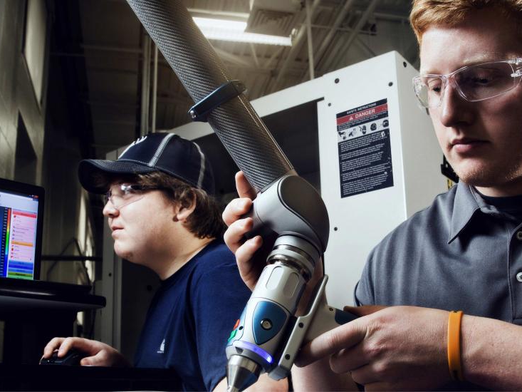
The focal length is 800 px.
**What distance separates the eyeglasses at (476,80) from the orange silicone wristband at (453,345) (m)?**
0.32

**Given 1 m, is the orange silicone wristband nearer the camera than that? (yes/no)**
yes

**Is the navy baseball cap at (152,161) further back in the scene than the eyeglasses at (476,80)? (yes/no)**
yes

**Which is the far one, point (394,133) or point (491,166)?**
point (394,133)

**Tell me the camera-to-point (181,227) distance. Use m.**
1.35

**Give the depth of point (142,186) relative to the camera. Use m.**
1.36

